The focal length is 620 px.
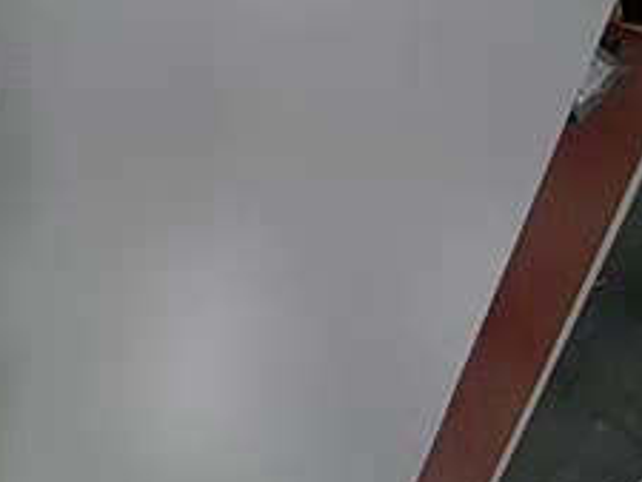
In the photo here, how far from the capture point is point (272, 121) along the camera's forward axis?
0.973 ft

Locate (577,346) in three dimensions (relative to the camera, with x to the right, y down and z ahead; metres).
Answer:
(1.210, 0.508, 3.172)

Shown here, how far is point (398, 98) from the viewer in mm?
330

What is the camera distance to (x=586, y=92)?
1.87 m

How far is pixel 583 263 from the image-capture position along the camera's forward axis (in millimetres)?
2767

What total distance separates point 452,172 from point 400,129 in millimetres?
58

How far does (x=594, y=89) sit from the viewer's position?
6.124 feet

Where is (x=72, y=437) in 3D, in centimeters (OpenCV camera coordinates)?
(-12.5, 9.9, 29.5)

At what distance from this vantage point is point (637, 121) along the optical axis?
2.51 m

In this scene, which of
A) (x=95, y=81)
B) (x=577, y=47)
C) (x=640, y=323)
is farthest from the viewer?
(x=640, y=323)

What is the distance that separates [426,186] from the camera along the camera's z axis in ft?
1.23

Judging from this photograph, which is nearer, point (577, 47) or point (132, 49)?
point (132, 49)

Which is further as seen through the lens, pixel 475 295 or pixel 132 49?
pixel 475 295

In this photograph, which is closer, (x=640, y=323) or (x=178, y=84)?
(x=178, y=84)

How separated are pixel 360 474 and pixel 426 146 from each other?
25.5 centimetres

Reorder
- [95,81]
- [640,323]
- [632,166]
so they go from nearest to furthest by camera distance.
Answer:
[95,81] → [632,166] → [640,323]

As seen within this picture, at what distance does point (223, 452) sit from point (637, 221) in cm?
297.7

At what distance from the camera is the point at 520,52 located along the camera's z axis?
14.73 inches

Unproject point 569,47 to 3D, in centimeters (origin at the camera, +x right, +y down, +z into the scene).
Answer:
(14.6, -11.7, 39.7)

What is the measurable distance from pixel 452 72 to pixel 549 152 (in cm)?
12.2

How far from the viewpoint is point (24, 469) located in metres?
0.28

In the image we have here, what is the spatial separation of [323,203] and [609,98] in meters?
2.22

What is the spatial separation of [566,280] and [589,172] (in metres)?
0.51
